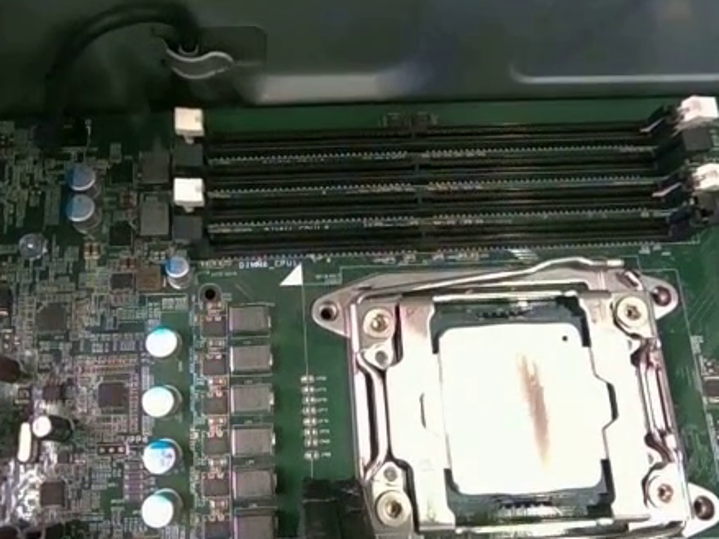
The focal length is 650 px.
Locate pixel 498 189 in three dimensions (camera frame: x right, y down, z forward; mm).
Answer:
(40, -23, 191)

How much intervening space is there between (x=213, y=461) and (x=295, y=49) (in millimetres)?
112

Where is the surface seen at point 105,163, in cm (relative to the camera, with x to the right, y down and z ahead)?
(-7.4, -3.1, 18.2)

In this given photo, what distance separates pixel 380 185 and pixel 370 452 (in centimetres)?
7.4

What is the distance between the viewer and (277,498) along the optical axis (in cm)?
16.5

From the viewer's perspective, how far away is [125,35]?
0.156 metres

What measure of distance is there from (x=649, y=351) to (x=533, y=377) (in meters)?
0.034

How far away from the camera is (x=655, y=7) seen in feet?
0.552

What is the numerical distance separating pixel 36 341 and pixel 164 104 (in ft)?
0.254

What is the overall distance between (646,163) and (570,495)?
97 mm

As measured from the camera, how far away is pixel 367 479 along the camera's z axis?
16.6 centimetres

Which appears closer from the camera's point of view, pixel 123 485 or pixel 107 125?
pixel 123 485

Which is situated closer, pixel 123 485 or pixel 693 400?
pixel 123 485

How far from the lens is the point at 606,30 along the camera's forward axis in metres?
0.176

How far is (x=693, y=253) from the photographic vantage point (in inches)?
7.74

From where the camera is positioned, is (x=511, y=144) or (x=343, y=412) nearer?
(x=343, y=412)

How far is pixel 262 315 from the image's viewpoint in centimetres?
17.0

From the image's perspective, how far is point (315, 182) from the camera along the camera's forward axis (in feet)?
0.609

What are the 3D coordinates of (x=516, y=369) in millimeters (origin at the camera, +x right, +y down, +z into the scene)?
(40, 26, 173)

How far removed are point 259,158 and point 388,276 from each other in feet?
0.167

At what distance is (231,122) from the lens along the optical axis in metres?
0.190
